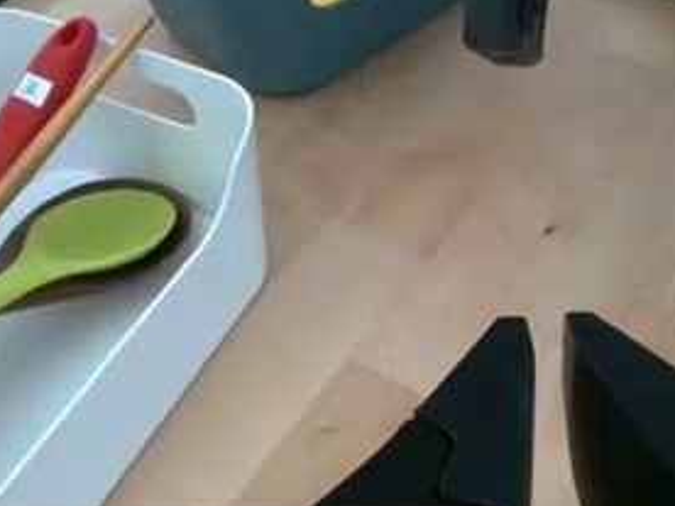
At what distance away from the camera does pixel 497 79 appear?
15.24 inches

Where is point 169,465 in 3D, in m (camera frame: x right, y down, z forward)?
(-0.055, 0.072, 0.285)

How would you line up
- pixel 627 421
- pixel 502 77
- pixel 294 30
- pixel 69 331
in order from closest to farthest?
1. pixel 627 421
2. pixel 69 331
3. pixel 294 30
4. pixel 502 77

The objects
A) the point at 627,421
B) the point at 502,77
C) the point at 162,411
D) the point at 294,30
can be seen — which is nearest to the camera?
the point at 627,421

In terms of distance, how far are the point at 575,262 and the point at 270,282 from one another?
0.405ft

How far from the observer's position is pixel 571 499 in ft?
0.843

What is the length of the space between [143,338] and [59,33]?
0.389 feet

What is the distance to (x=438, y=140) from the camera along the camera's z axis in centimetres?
36.5

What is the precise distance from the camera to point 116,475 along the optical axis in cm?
27.9

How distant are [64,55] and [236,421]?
142 millimetres

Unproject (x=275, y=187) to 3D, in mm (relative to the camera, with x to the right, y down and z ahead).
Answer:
(-26, -30, 359)

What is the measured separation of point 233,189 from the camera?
27.1 centimetres

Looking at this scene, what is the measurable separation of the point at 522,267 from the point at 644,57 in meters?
0.152

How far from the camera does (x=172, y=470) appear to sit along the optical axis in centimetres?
28.4

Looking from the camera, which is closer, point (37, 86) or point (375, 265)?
point (37, 86)

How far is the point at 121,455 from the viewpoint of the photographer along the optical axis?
27.5cm

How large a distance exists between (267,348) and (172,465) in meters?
0.052

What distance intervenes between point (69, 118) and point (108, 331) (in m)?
0.080

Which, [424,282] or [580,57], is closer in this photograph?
[424,282]

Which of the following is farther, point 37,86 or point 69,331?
point 69,331

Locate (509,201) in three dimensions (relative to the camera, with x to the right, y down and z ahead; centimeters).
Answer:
(7.5, -2.2, 33.7)

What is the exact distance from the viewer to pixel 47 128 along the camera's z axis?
0.286 m

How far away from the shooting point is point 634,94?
37.0 cm
